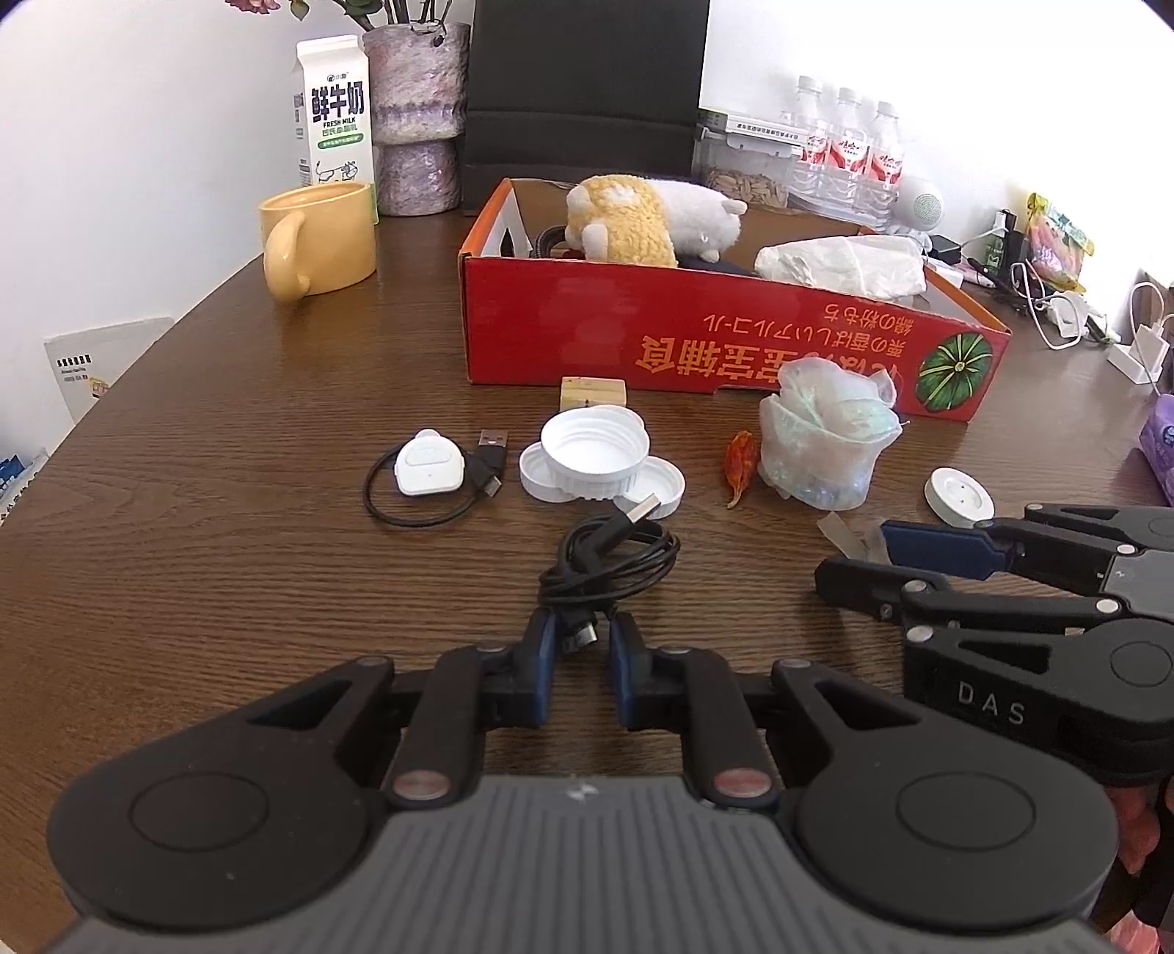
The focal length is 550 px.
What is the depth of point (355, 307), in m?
0.36
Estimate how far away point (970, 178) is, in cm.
59.1
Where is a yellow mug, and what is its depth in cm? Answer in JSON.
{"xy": [315, 230], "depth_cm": 33.8}
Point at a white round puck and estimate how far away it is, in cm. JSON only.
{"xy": [955, 494], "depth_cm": 22.7}
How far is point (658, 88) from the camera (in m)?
0.47
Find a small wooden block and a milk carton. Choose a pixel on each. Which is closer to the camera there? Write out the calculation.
Small wooden block: at (580, 392), depth ≈ 25.9 cm
Milk carton: at (332, 84), depth ≈ 40.1 cm
Depths: 25.9 < 40.1
Closer: small wooden block
